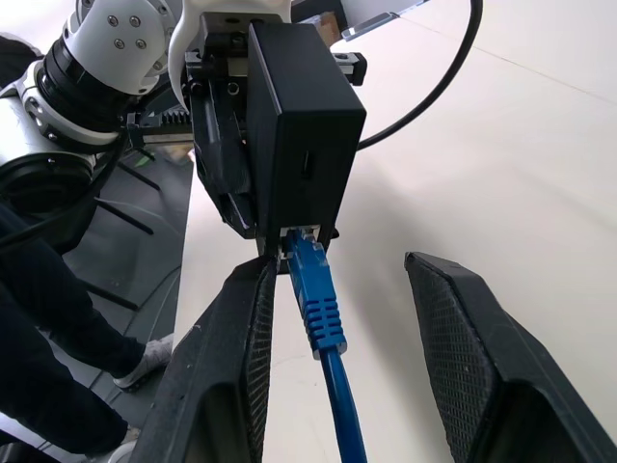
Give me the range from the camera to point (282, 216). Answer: about 103 millimetres
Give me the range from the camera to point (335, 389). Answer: about 85 millimetres
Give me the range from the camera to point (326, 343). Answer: about 93 millimetres
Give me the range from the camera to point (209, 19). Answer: about 132 millimetres
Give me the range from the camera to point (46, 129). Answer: about 220 millimetres
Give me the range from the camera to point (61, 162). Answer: about 230 millimetres
